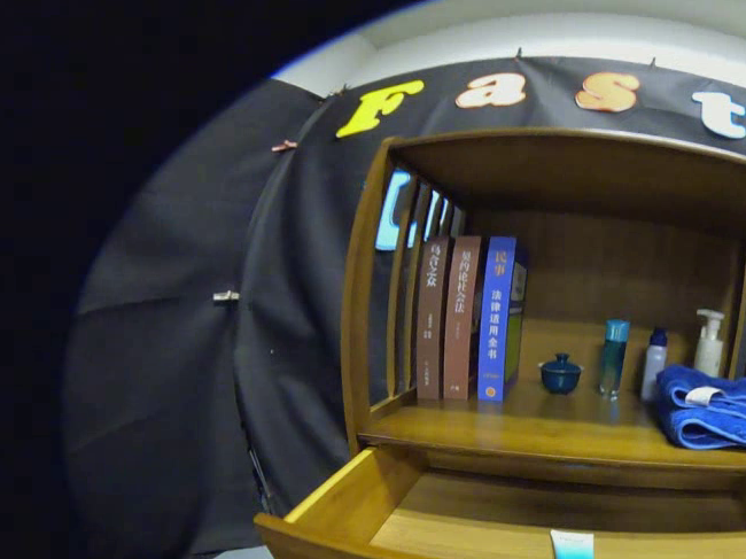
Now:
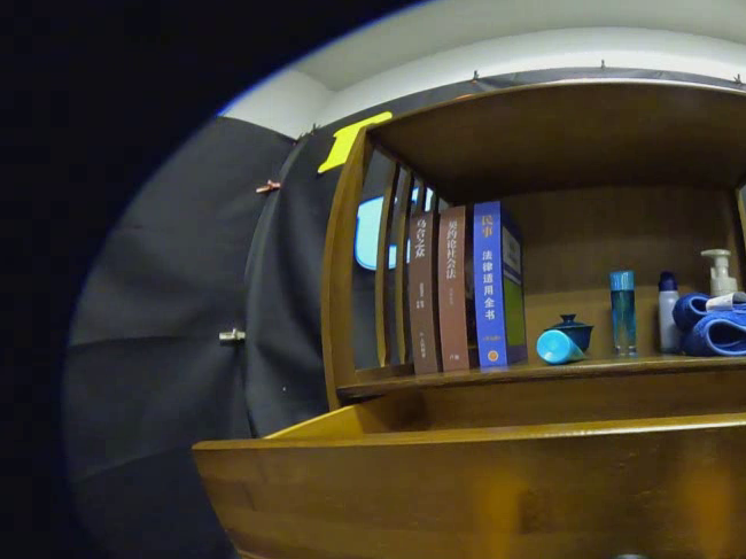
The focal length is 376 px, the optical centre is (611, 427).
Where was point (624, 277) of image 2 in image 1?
[620, 327]
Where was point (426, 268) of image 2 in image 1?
[436, 299]
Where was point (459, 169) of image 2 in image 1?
[480, 189]
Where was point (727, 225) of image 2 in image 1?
[730, 276]
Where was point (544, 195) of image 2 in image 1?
[561, 218]
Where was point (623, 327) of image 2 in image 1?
[611, 370]
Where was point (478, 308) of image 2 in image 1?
[481, 344]
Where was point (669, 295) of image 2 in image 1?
[657, 352]
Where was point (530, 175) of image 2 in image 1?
[552, 201]
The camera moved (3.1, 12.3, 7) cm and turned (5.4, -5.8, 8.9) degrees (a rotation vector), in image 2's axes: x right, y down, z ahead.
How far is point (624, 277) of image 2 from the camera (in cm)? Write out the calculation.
In image 1: (620, 327)
Lens distortion: too large to triangulate
Estimated depth ≈ 50.3 cm
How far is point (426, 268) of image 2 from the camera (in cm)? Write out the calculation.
In image 1: (436, 299)
Lens distortion: too large to triangulate
Estimated depth ≈ 41.2 cm
